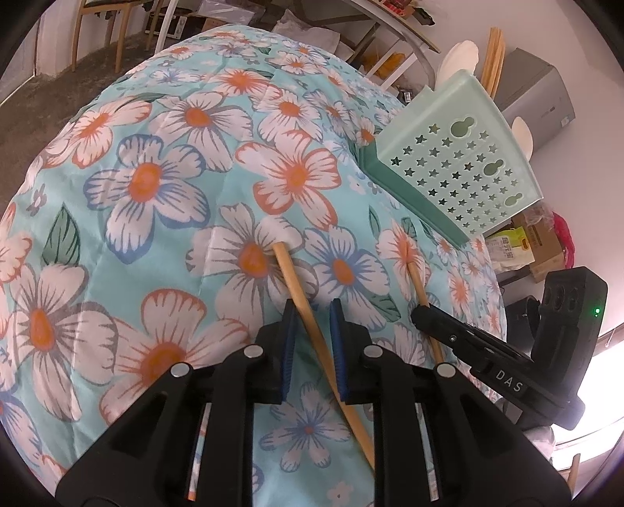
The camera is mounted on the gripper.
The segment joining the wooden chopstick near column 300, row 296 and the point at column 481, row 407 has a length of 3.6 inches.
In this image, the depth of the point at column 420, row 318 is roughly 6.2 inches.
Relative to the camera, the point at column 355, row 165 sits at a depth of 7.4 inches.
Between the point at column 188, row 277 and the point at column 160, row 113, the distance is 3.8 inches.
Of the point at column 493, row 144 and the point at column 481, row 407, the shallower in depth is the point at column 481, row 407.
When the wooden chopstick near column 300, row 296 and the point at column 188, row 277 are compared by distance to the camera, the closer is the point at column 188, row 277.
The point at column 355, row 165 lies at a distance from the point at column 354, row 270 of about 3.7 inches.
